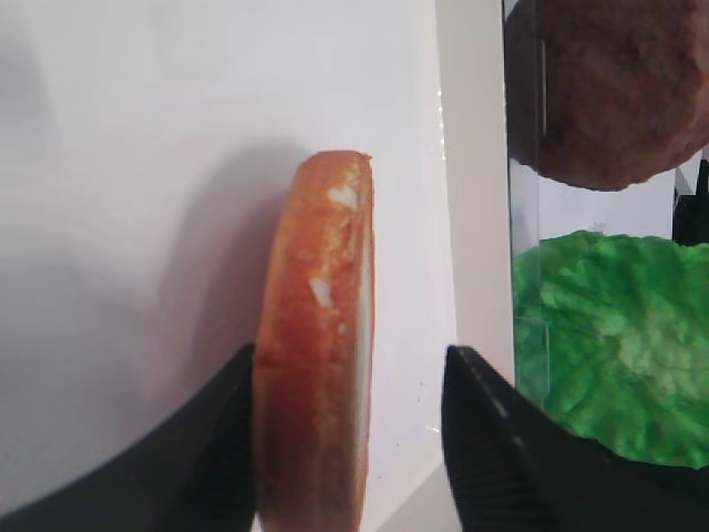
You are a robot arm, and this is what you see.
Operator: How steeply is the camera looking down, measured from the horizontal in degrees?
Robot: 40 degrees.
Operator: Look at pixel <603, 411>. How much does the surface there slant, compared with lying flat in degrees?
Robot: 78 degrees.
